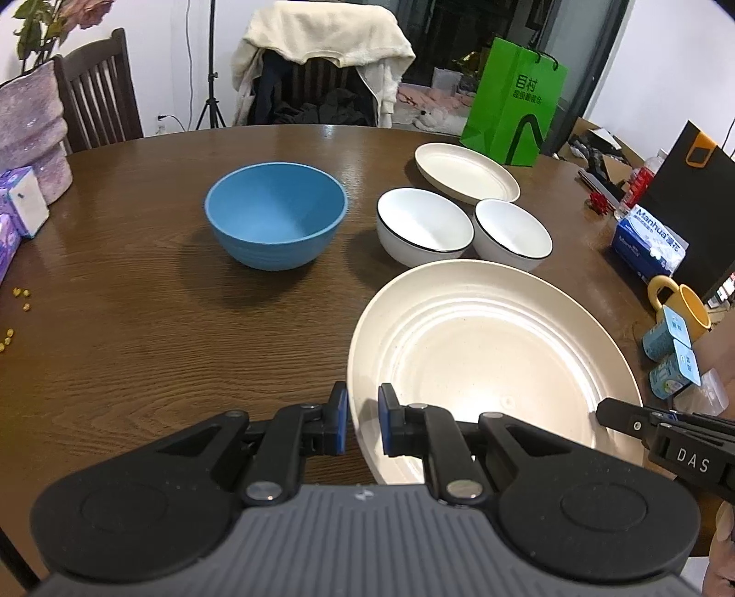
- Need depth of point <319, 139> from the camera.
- 23.6 inches.
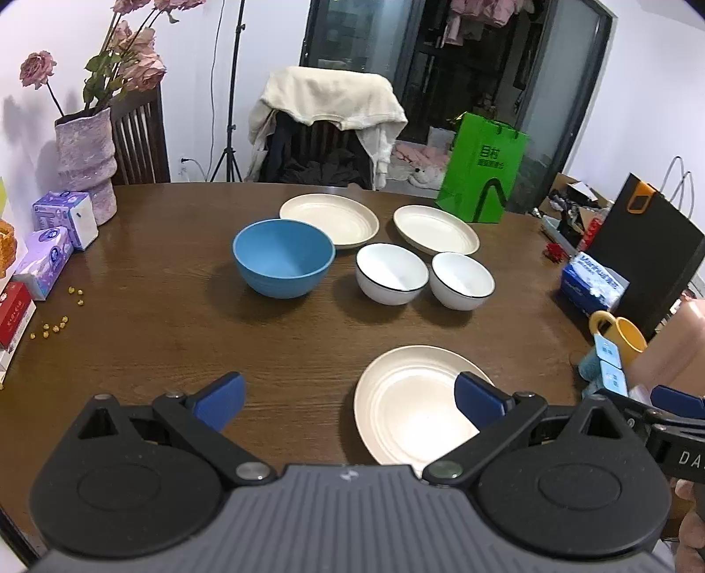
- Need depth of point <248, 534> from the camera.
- 1.6 inches.
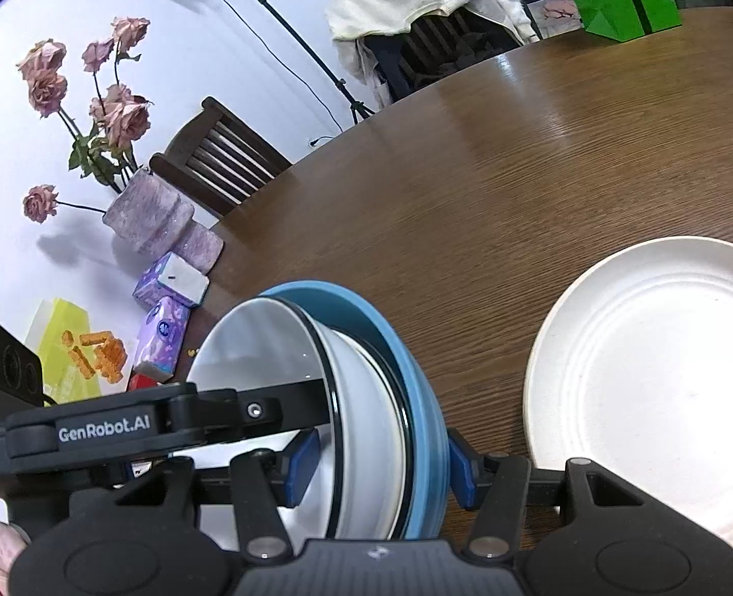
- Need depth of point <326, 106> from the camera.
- 65.0 inches.
